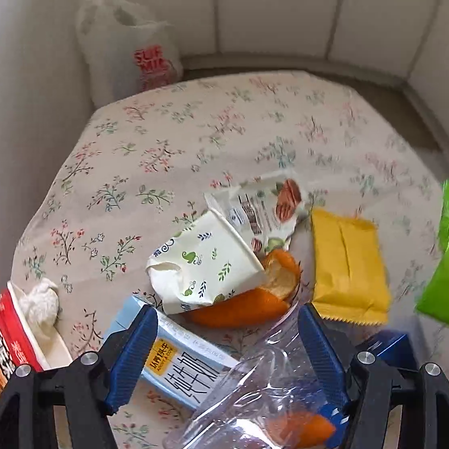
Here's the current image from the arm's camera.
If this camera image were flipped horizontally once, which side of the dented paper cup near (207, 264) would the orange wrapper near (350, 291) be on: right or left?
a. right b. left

b

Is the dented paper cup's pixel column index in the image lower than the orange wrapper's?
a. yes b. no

a

